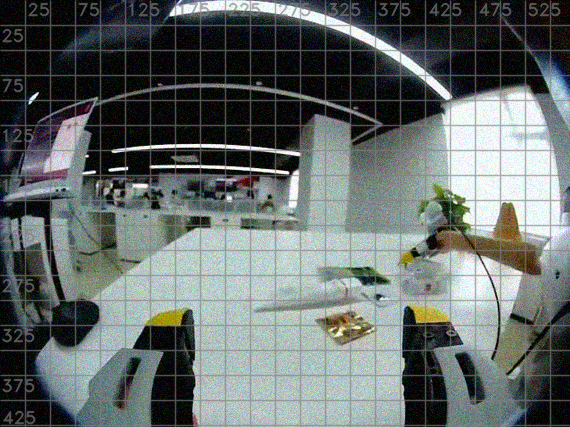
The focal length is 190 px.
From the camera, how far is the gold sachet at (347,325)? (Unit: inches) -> About 8.8 in
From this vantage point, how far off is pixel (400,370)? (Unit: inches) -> About 5.1 in
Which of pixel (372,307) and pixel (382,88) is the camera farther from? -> Pixel (382,88)
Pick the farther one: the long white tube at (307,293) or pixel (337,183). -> Pixel (337,183)
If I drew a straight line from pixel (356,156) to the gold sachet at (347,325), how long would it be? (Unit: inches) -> About 176.5 in
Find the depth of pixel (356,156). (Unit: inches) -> About 160.9 in
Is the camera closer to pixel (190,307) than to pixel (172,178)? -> Yep
